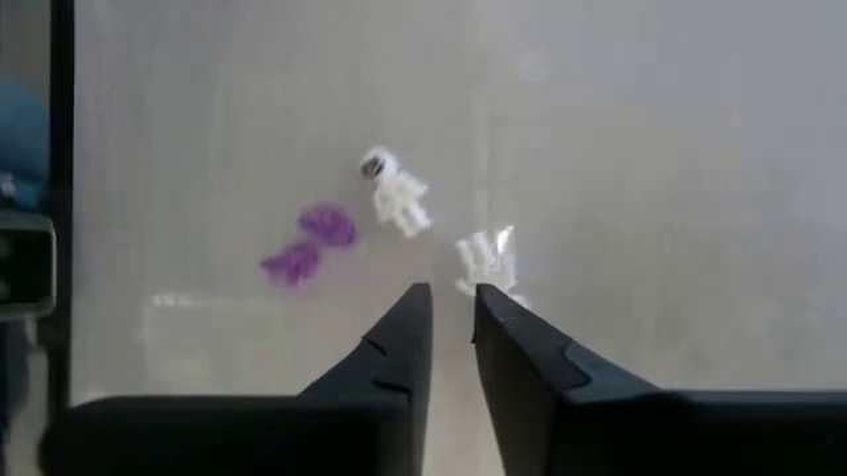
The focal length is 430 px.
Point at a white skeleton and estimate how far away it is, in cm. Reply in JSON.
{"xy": [399, 192], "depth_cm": 15.3}
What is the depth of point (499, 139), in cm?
15.0
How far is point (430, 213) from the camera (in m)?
0.156
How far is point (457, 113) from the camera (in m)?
0.155
